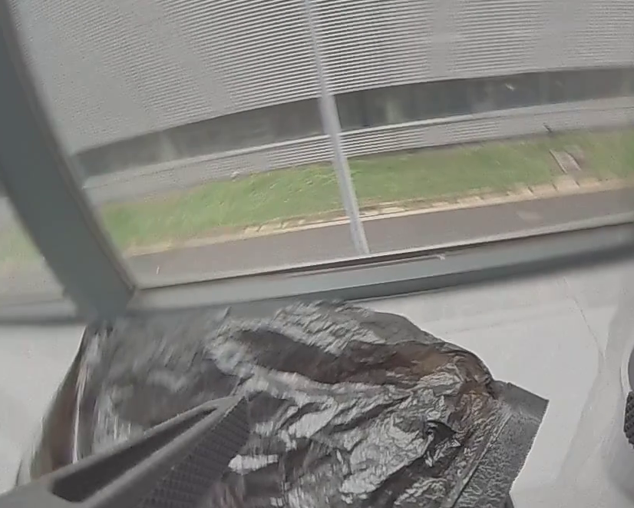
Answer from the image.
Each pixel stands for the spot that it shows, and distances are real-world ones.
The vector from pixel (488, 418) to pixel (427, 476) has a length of 4cm.
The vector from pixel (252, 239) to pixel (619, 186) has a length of 91cm.
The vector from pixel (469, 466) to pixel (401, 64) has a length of 69cm.
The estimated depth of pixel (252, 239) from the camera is 100cm.
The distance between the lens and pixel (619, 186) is 76cm.
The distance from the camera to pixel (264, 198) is 92cm.
